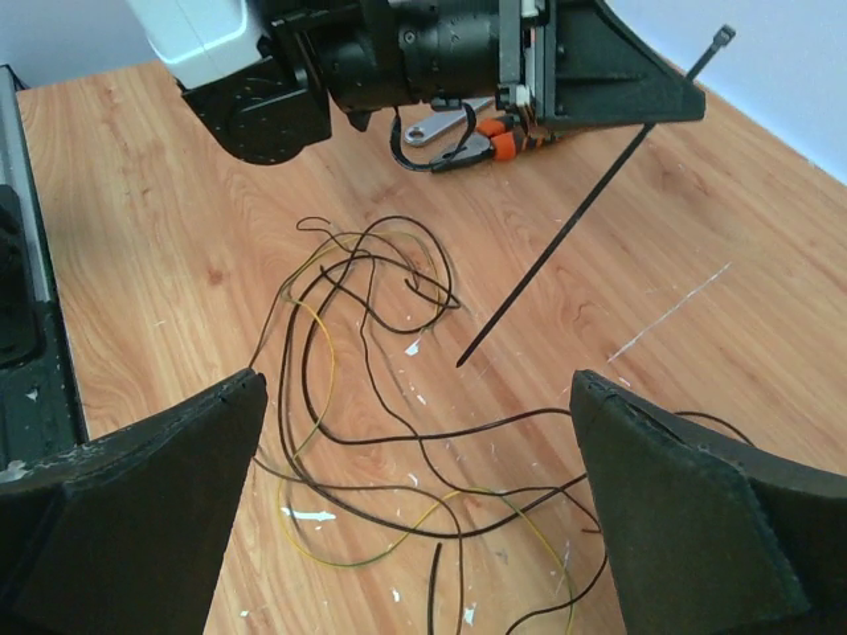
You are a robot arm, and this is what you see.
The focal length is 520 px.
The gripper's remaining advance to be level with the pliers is 15 in.
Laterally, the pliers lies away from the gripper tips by 3 in to the right.
